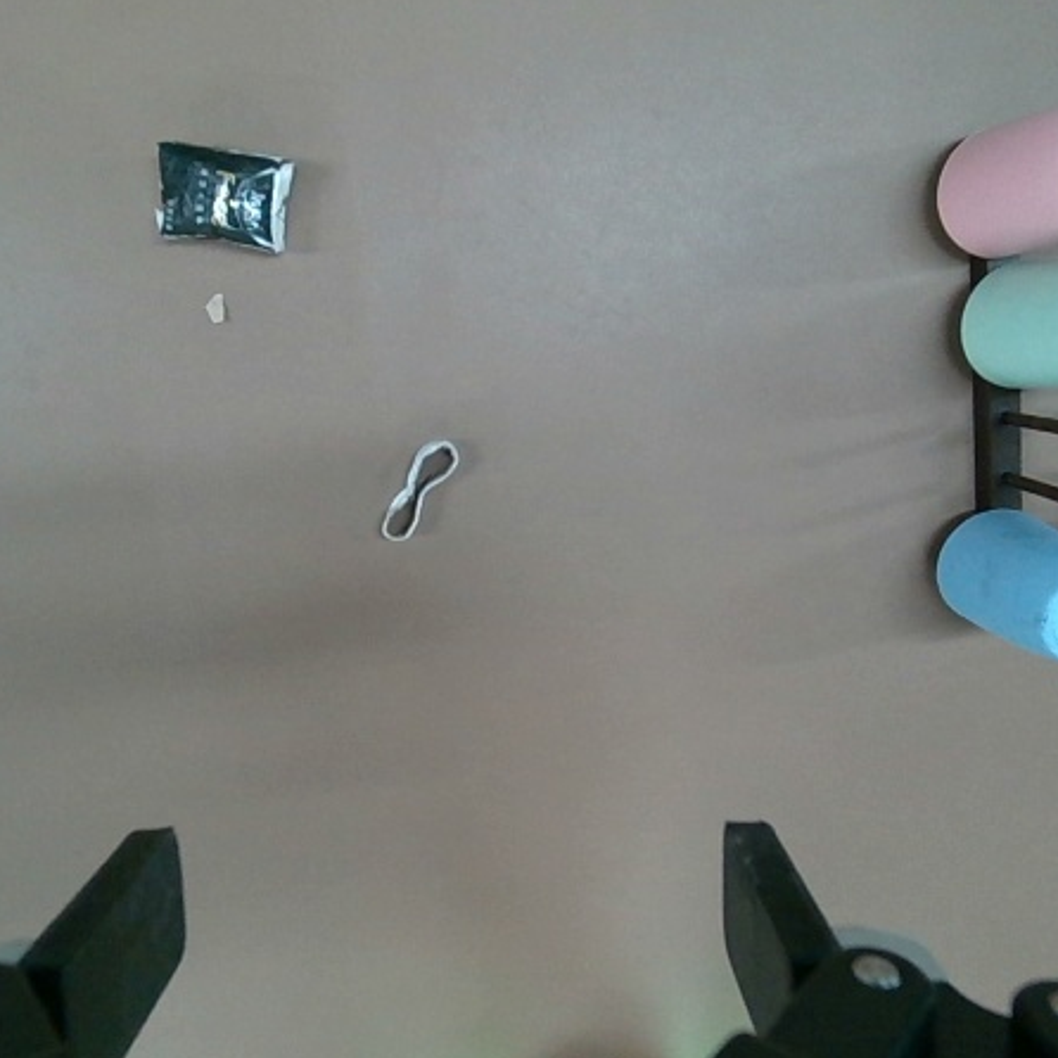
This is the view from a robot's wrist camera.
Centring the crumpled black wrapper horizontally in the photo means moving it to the right.
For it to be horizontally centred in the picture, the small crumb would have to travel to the right.
